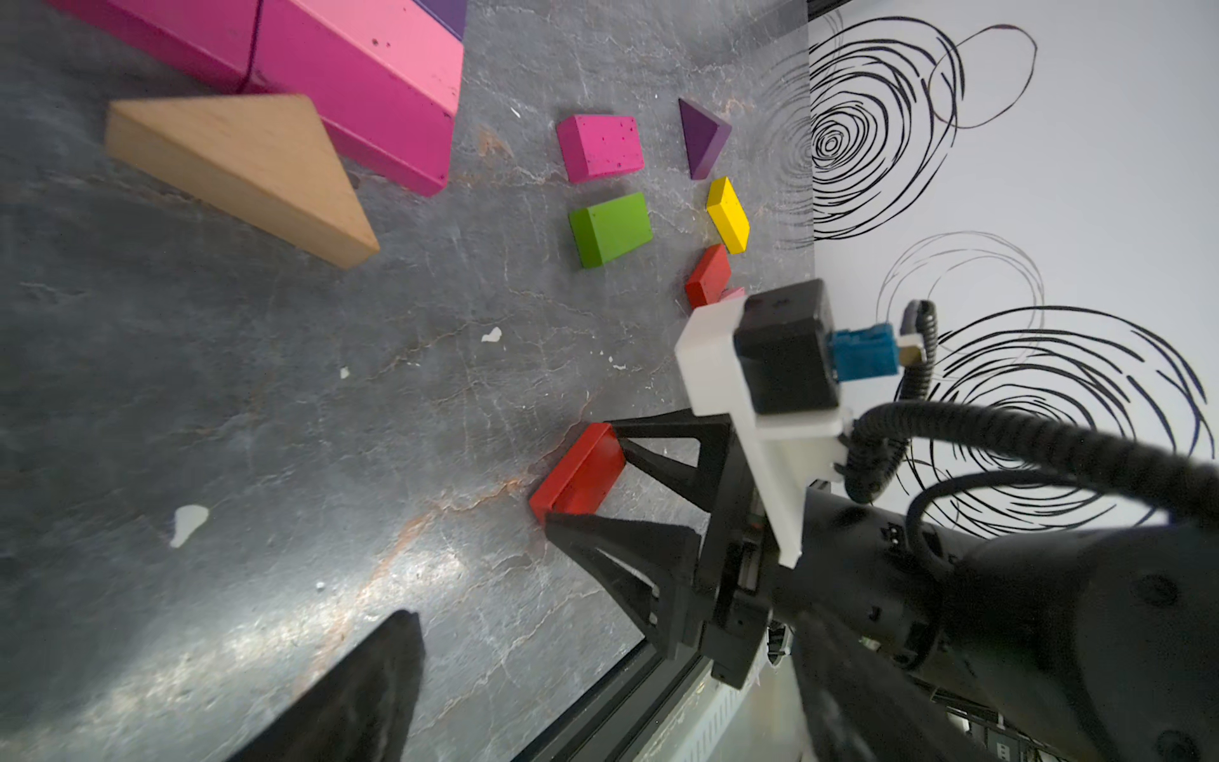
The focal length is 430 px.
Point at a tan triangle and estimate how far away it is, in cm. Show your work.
Location: (243, 152)
Endpoints: (227, 211), (284, 95)
Apparent size = sqrt((284 - 227)**2 + (211 - 95)**2) = 129 px
Actual size ~ 3.4 cm
Distance from the camera = focal length * actual size / apparent size = 430 * 3.4 / 129 = 11.3 cm
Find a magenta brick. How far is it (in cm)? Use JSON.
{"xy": [599, 141], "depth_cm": 23.4}
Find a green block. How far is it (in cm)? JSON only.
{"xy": [611, 228], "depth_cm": 24.2}
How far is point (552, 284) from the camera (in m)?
0.226
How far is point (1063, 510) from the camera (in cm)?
57.0
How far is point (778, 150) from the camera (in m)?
0.544
